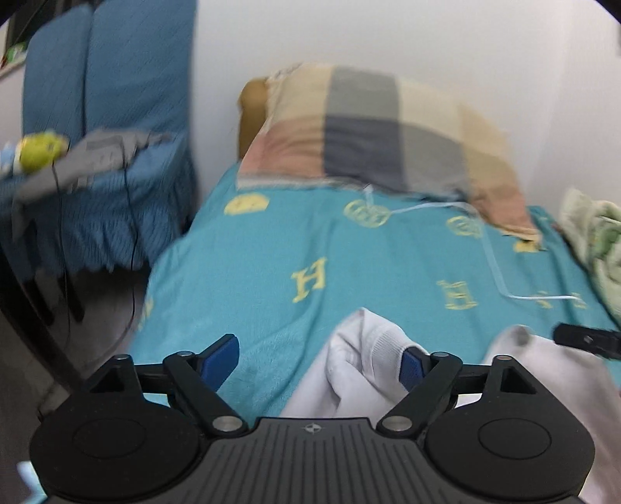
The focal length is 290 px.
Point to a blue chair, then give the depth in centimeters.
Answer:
[104,116], 61.9 centimeters

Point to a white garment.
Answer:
(360, 360)

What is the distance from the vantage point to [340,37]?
0.63 meters

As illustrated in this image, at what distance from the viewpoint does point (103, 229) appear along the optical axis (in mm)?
503

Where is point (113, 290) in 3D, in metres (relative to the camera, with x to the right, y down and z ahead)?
(-0.596, 0.060, 0.718)

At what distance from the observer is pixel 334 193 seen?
49.1cm

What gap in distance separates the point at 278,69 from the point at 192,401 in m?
0.86

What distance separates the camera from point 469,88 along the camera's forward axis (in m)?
0.70

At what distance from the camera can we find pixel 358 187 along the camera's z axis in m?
0.52

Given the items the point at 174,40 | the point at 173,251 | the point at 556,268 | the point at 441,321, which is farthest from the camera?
the point at 174,40

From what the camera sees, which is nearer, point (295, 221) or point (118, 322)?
point (295, 221)

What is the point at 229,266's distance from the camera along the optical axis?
1.018 feet

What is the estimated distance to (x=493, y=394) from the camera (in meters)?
0.07

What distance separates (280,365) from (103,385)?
15.6 centimetres

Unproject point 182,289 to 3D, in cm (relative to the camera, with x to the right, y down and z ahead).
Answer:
(-13.8, 2.0, 28.5)

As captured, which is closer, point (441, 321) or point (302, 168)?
point (441, 321)

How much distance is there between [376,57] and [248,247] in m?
0.73

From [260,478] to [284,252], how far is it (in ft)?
0.96

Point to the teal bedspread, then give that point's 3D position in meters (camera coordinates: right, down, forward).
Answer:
[310, 240], at (-0.002, -0.037, 0.354)

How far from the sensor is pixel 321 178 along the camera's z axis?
0.53m
